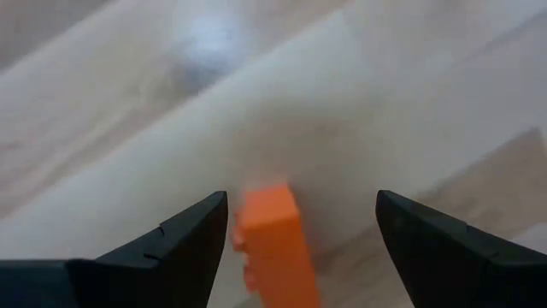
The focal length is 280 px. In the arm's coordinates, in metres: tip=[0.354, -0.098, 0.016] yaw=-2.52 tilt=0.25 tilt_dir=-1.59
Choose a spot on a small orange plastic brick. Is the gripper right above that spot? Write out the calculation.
Small orange plastic brick: pixel (272, 244)
Going straight down, the gripper lands at: (295, 197)
Offset right in the picture ≈ -0.014 m
Offset up in the picture ≈ -0.007 m
Picture right, in the arm's axes = (cos(yaw), sin(yaw)) = (cos(-2.52), sin(-2.52)) = (-0.813, -0.582)
Picture up, in the arm's axes = (-sin(yaw), cos(yaw)) = (0.582, -0.813)
Move = offset right × picture right + offset up × picture up = -0.014 × (-0.813, -0.582) + (-0.007) × (0.582, -0.813) = (0.007, 0.014) m
Target = tip + move = (0.354, -0.098) + (0.007, 0.014) = (0.361, -0.084) m
Distance to move = √(0.007² + 0.014²) = 0.016 m
Lined up (within 0.02 m)? 0.016 < 0.02, so yes
